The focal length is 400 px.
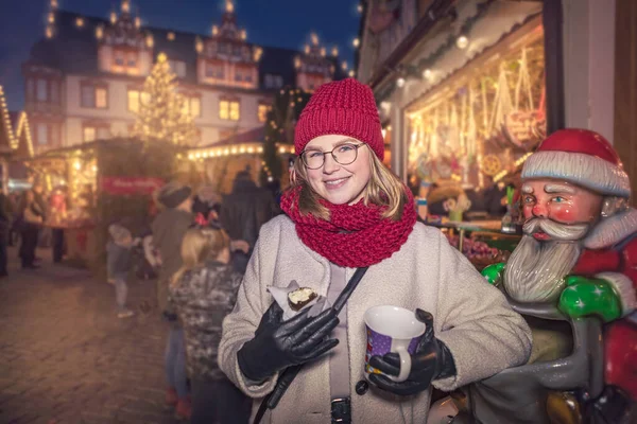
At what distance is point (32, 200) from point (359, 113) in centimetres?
1416

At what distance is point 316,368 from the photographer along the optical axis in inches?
66.2

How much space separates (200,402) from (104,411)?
56.3 inches

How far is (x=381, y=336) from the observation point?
1.34 metres

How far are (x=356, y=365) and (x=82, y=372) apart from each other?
4.84m

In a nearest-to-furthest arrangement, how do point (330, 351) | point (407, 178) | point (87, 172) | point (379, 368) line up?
1. point (379, 368)
2. point (330, 351)
3. point (407, 178)
4. point (87, 172)

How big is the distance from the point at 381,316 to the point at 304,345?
1.04 ft

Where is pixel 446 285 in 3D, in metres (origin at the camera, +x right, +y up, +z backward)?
(0.56, -0.32, -1.74)

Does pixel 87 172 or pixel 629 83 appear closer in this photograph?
pixel 629 83

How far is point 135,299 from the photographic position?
336 inches

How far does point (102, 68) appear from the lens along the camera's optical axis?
115 feet

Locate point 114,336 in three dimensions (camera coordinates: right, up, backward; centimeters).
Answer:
(-322, -197, -627)

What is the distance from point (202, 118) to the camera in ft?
124

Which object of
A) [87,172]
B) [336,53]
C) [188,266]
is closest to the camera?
[188,266]

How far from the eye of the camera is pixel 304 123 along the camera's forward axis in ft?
6.11

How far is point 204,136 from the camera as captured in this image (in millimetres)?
37875

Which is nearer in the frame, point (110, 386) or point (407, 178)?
point (110, 386)

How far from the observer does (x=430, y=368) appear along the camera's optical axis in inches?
54.7

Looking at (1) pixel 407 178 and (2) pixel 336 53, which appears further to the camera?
(2) pixel 336 53

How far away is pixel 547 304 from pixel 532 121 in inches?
135

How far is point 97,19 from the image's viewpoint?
3722 cm

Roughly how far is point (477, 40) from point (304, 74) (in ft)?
127

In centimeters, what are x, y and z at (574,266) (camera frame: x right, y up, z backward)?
(134, -29, -208)
